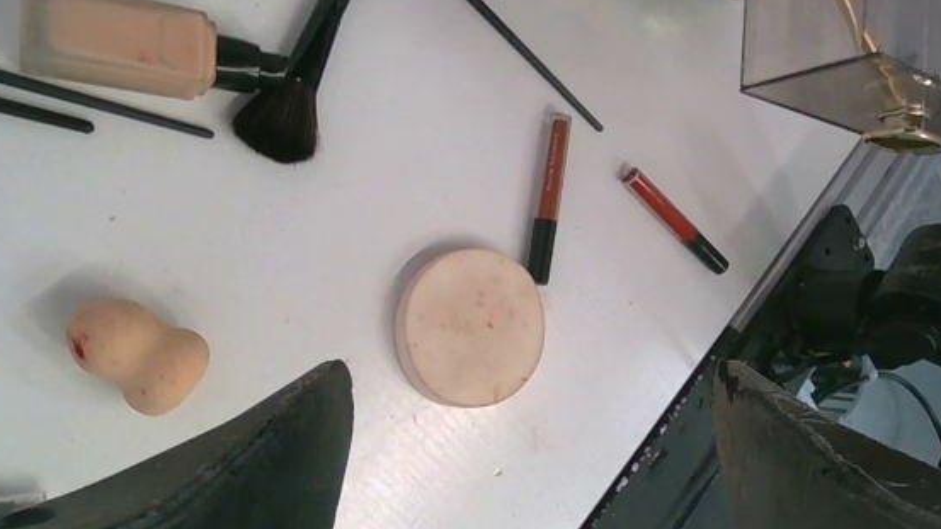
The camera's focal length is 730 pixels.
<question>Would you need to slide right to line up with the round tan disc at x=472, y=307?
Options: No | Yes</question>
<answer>No</answer>
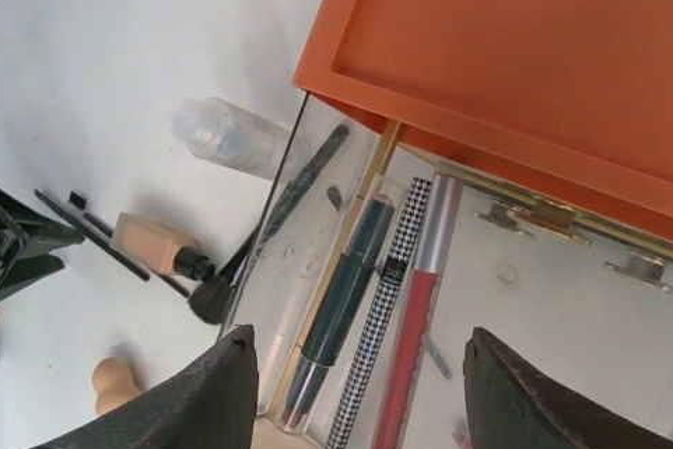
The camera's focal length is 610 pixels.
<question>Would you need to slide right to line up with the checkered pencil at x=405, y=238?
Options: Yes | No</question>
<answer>Yes</answer>
